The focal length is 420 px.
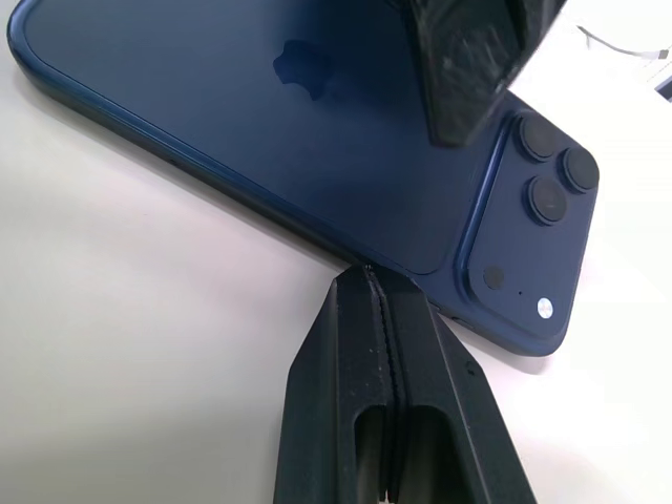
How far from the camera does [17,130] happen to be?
3.36 inches

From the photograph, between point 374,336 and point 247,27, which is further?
point 247,27

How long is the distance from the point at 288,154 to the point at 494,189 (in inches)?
2.40

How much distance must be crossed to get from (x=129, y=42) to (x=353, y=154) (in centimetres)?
5.2

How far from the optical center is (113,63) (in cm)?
8.1

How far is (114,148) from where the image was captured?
0.293ft

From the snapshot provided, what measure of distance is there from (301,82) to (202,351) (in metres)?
0.065

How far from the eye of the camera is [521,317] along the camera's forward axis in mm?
107

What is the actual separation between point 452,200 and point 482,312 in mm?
30

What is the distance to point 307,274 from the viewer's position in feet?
0.329

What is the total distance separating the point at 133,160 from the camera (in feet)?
0.295

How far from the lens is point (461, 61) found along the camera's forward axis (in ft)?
0.217

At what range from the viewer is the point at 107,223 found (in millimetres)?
87

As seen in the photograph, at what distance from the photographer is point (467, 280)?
10.2 centimetres

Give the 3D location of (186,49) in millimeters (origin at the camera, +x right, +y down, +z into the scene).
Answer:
(-31, -44, 89)

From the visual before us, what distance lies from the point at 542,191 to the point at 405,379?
0.089m

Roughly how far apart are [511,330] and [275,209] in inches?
2.67

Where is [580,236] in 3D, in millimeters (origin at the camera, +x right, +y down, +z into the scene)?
(76, -5, 125)

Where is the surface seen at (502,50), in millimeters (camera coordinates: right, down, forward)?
(26, -31, 63)

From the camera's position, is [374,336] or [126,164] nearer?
[374,336]

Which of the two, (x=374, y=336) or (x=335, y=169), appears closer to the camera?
(x=374, y=336)
